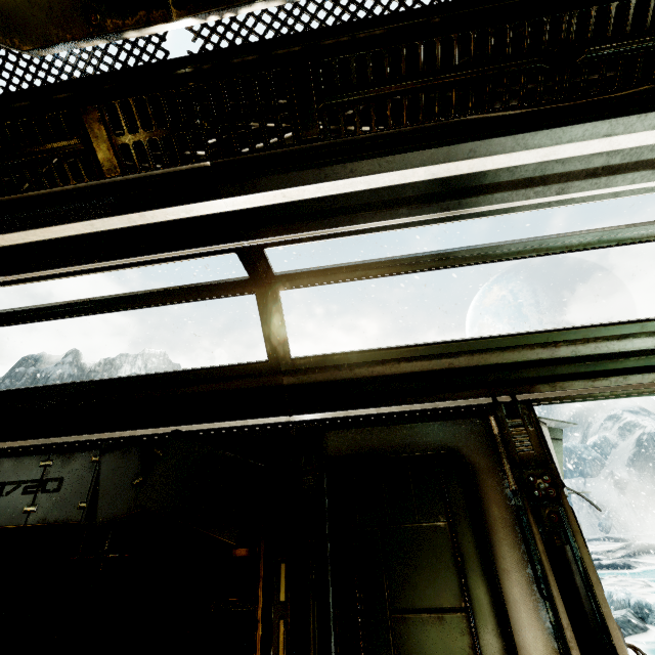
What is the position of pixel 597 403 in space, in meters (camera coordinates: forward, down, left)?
(52.91, 12.32, -43.56)

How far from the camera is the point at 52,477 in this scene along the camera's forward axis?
9.78ft

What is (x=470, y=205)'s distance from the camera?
204 cm

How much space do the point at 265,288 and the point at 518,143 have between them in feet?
6.09

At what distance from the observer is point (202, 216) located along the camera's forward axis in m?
2.01

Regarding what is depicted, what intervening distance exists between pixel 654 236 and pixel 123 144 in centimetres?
350

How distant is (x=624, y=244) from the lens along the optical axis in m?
2.36

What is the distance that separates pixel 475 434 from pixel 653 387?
4.78ft

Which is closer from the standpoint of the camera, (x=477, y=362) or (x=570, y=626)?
(x=570, y=626)

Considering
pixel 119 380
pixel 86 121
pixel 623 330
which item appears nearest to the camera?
pixel 86 121

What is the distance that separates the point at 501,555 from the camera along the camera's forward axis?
226 cm

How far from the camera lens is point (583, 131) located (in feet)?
5.51

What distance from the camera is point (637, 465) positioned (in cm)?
3753

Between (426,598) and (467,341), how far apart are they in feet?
5.99

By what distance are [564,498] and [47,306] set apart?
417cm

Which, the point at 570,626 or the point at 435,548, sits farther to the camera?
the point at 435,548

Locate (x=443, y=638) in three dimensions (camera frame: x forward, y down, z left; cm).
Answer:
(211, 200, -75)

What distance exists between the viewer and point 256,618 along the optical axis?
227 centimetres

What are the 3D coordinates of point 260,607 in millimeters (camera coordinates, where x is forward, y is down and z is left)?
(2301, 1966, 471)

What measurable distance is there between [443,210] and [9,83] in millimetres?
2501

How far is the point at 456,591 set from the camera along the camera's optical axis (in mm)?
2217

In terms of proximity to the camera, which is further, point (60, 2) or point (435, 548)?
point (435, 548)

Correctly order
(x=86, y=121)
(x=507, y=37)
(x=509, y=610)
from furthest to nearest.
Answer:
1. (x=509, y=610)
2. (x=86, y=121)
3. (x=507, y=37)
